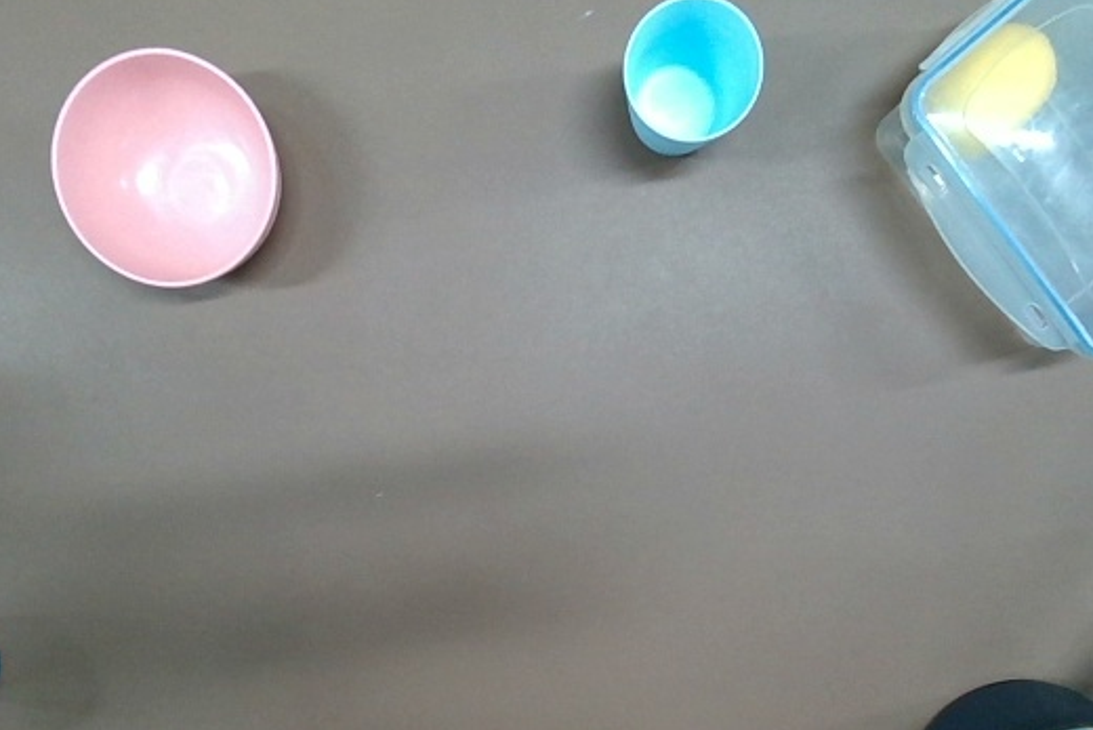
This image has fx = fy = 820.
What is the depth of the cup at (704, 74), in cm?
48.8
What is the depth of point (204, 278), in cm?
49.0
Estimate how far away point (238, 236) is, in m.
0.515
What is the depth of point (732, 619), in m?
0.577
